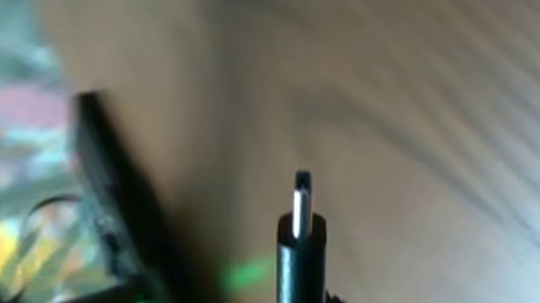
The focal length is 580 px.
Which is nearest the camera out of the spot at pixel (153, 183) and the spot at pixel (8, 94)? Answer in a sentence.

Looking at the spot at pixel (153, 183) and the spot at pixel (8, 94), the camera sits closer to the spot at pixel (153, 183).

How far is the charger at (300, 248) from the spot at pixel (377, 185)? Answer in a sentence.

A straight line from the charger at (300, 248) to the spot at pixel (377, 185) would be 5.0 inches long.

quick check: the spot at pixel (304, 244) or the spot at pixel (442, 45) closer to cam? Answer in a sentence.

When the spot at pixel (304, 244) and the spot at pixel (442, 45) are compared by distance to the camera, the closer is the spot at pixel (304, 244).

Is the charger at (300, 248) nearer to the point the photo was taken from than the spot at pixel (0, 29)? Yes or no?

yes

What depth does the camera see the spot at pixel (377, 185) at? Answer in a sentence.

From where the picture was taken, the spot at pixel (377, 185) is about 8.0 inches away.

